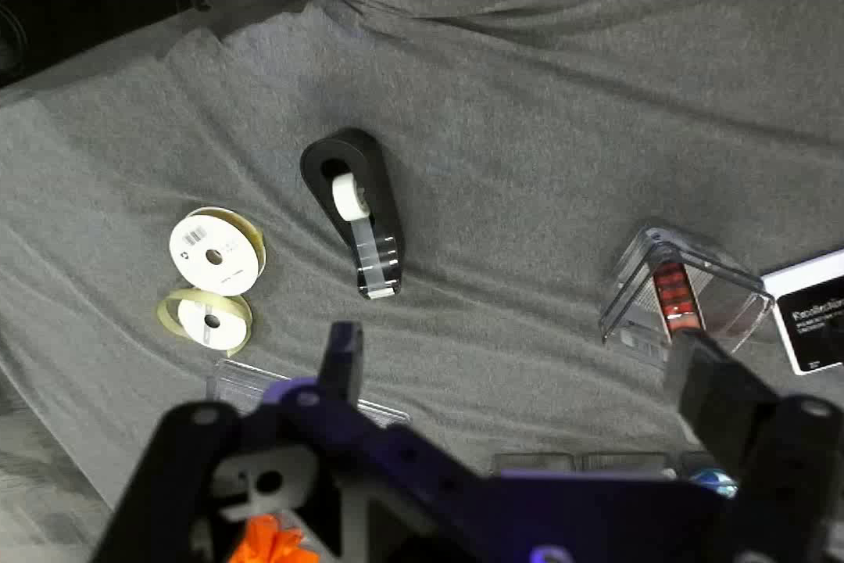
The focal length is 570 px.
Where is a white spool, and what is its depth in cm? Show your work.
Location: (348, 202)
Edges: (341, 175), (356, 220)
Apparent size = √((356 − 341)² + (220 − 175)²) = 47 px
True size ≈ 4.2 cm
Distance from the camera = focal length × true size ÷ apparent size = 570 × 4.2 ÷ 47 = 50.9 cm
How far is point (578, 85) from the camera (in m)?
0.48
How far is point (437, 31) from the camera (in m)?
0.48
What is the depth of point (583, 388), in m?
0.66
